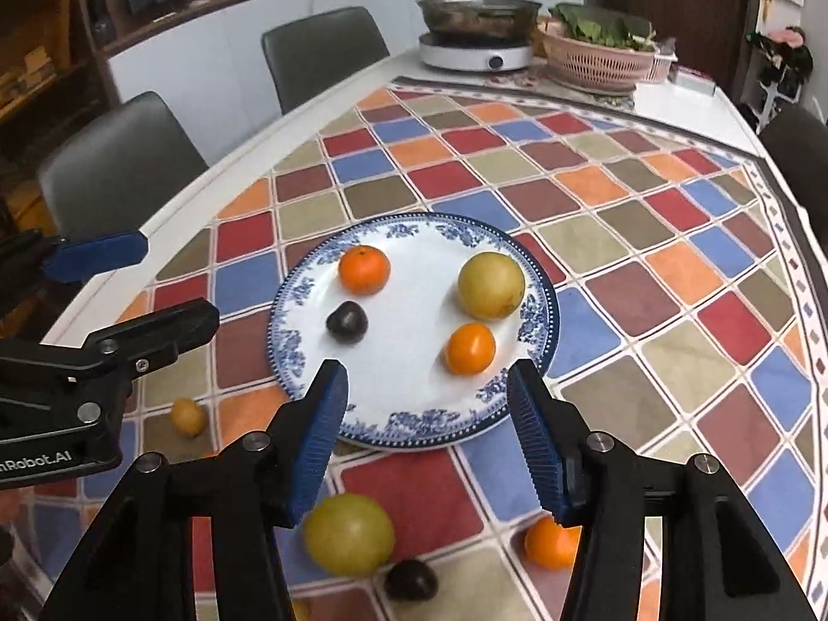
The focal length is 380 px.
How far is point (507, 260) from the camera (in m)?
0.262
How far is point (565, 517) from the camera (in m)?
0.065
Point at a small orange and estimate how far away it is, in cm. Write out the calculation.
Position in the image: (470, 349)
Endpoints: (469, 323), (469, 376)
Apparent size = 376 − 323 = 53 px
Actual size ≈ 3.4 cm
Distance = focal length × actual size ÷ apparent size = 380 × 3.4 ÷ 53 = 24.4 cm
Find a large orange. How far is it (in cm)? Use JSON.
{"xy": [364, 270], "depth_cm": 28.8}
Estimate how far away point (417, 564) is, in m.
0.152
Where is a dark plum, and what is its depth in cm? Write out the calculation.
Position in the image: (347, 321)
Endpoints: (334, 338), (363, 309)
Apparent size = √((363 − 334)² + (338 − 309)²) = 41 px
Actual size ≈ 2.9 cm
Distance = focal length × actual size ÷ apparent size = 380 × 2.9 ÷ 41 = 26.9 cm
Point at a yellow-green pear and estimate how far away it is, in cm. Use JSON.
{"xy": [492, 285], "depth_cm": 25.4}
